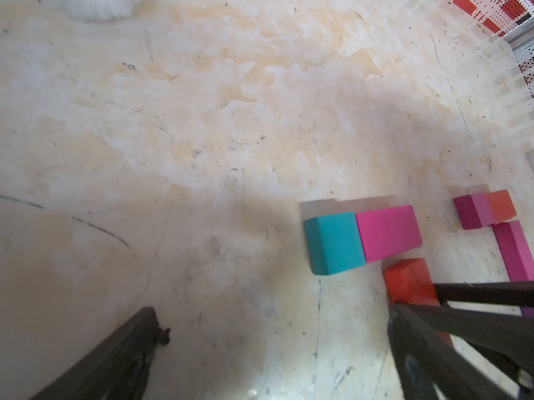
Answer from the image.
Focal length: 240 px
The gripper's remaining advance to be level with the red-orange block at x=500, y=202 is 6 in.
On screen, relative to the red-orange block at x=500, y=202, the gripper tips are lower.
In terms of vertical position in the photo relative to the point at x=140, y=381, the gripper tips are further up.
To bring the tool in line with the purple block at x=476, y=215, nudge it right.
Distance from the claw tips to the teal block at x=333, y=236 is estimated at 2 in.
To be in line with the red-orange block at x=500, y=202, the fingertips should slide 9 in to the right.
